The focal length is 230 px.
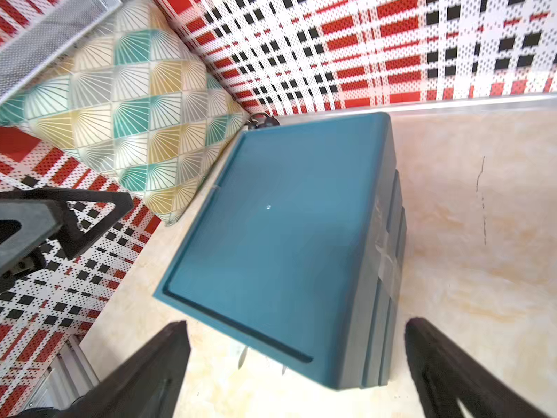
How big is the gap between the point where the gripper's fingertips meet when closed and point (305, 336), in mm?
60

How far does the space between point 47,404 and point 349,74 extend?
99.4cm

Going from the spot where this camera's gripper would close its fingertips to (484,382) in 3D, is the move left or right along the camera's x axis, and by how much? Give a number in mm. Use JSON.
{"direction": "right", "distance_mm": 48}

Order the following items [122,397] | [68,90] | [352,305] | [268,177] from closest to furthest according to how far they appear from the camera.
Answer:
[122,397] < [352,305] < [268,177] < [68,90]

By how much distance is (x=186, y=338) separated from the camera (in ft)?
0.328

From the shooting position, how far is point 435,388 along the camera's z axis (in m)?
0.078

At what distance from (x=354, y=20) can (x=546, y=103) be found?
35.8 centimetres

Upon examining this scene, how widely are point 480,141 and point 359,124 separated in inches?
12.29

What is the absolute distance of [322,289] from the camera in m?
0.158

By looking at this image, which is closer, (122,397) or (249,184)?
(122,397)

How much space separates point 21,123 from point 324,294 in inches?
26.32

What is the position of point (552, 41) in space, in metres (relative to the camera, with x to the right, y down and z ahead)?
(0.433, -0.245, 0.336)

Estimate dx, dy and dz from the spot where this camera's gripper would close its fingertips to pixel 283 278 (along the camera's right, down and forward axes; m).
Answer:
(-0.002, -0.001, 0.082)

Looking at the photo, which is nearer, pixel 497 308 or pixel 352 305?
pixel 352 305

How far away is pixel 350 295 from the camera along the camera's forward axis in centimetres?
14.9

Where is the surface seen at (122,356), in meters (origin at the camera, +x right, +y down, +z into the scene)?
(-0.338, 0.300, 0.535)

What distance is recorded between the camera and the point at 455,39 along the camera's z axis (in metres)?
0.394

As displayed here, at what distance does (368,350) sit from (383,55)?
521 mm

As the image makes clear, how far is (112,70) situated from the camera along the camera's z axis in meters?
0.524

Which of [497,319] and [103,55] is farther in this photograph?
[103,55]

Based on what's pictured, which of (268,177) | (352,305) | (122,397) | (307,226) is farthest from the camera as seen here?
(268,177)

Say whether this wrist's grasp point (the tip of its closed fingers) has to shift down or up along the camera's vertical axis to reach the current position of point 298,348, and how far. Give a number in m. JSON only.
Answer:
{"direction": "down", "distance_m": 0.032}

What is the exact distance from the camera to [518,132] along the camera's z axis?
0.351m

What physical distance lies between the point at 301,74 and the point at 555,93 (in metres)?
0.495

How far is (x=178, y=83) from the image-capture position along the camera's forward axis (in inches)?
23.22

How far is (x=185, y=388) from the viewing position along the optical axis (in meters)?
0.421

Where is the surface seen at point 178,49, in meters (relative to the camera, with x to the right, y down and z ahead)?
(-0.247, -0.370, 0.593)
